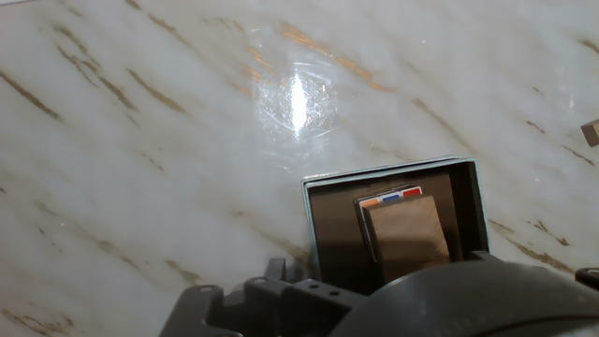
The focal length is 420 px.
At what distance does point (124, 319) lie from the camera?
43.1 cm

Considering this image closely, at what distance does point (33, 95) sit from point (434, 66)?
403 millimetres

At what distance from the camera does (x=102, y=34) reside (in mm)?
426

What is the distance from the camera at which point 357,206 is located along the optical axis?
399 millimetres

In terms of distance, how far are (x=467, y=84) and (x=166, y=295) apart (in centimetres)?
37.0

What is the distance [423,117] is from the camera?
0.426m

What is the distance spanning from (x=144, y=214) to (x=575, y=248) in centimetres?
43.6

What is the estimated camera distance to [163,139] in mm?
428

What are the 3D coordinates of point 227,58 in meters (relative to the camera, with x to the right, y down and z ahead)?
(-0.078, -0.112, 0.426)

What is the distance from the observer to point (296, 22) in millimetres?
425

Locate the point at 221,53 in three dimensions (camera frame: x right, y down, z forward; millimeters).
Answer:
(-85, -117, 426)

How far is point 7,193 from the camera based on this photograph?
1.404 ft

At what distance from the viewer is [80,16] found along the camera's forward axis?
1.395 feet

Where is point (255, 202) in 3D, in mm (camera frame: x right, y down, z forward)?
(-50, 33, 429)

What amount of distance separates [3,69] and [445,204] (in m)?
0.464

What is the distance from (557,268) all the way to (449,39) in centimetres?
25.3

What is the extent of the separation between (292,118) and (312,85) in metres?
0.038

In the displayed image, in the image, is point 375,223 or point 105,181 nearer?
point 375,223

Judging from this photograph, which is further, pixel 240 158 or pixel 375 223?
pixel 240 158

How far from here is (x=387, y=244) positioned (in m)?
0.334

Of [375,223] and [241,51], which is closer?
[375,223]
